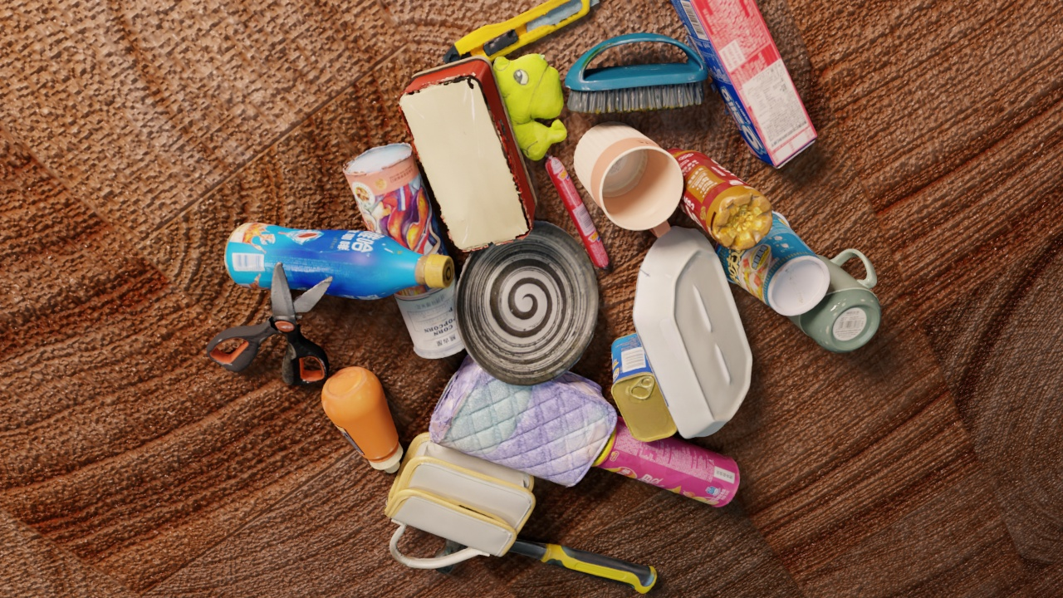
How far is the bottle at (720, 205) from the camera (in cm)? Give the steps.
Opposite edges: (667, 150), (772, 221)
Real size ≈ 12.4 cm
Size in the image = √((772 − 667)² + (221 − 150)²) = 127 px
Focal length ≈ 760 px
Distance from the camera = focal length × real size / size in the image = 760 × 12.4 / 127 = 74.2 cm
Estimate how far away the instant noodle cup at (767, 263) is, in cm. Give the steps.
Opposite edges: (717, 249), (829, 283)
Real size ≈ 13.1 cm
Size in the image = √((829 − 717)² + (283 − 249)²) = 117 px
Distance from the camera = focal length × real size / size in the image = 760 × 13.1 / 117 = 85.1 cm
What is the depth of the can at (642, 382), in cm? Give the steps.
Opposite edges: (616, 339), (657, 440)
Real size ≈ 12.8 cm
Size in the image = √((657 − 616)² + (440 − 339)²) = 109 px
Distance from the camera = focal length × real size / size in the image = 760 × 12.8 / 109 = 89.2 cm
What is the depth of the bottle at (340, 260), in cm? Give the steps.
Opposite edges: (225, 250), (454, 273)
Real size ≈ 21.6 cm
Size in the image = √((454 − 225)² + (273 − 250)²) = 230 px
Distance from the camera = focal length × real size / size in the image = 760 × 21.6 / 230 = 71.4 cm
